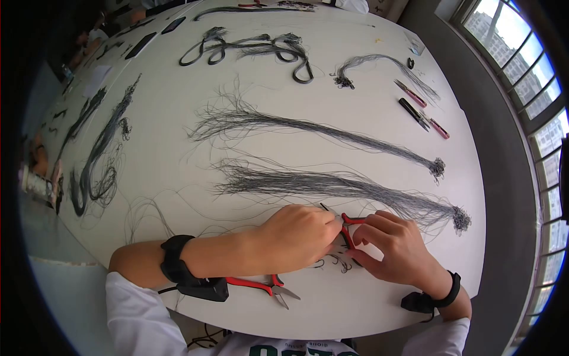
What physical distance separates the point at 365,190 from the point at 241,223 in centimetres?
19.2

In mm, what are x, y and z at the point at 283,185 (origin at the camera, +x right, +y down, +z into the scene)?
(-19, 7, 260)

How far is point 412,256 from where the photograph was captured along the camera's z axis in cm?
16.3

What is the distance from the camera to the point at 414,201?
277 millimetres

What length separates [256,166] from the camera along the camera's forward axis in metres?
0.264

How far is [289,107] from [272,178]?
0.131 meters

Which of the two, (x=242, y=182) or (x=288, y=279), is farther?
(x=242, y=182)

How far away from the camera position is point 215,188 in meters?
0.249

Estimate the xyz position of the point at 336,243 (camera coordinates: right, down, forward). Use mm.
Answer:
(57, 91, 246)

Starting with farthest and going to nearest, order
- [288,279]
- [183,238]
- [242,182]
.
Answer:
1. [242,182]
2. [288,279]
3. [183,238]

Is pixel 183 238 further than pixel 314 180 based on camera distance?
No

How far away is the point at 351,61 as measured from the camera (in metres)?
0.361

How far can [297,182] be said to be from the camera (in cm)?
26.3

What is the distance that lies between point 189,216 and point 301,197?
169mm

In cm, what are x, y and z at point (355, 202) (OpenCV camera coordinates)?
(8.9, 3.5, 26.4)

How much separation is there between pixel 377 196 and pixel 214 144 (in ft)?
0.898

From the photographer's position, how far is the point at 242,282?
20.3 centimetres

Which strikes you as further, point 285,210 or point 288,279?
point 288,279

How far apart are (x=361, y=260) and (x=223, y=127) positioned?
0.286 meters

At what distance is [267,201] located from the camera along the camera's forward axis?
9.95 inches

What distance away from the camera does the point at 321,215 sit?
188 millimetres

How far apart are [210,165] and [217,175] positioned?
0.022m

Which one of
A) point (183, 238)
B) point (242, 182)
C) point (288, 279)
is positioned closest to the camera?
point (183, 238)
